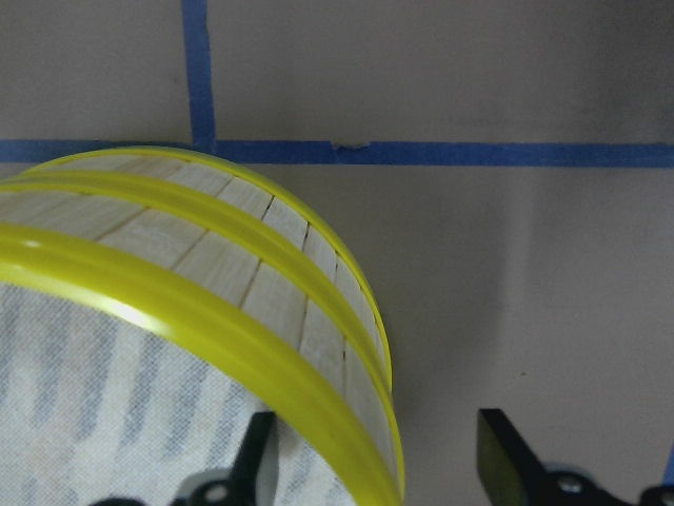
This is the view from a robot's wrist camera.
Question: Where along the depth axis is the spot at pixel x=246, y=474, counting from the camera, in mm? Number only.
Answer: 116

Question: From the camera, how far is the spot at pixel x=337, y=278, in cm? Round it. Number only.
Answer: 17

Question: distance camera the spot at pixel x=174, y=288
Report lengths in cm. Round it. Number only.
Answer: 10

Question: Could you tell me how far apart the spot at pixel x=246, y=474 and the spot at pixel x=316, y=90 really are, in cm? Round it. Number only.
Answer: 15

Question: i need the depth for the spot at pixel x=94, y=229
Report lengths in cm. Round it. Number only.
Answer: 11

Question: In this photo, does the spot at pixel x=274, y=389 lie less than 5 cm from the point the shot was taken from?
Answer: no

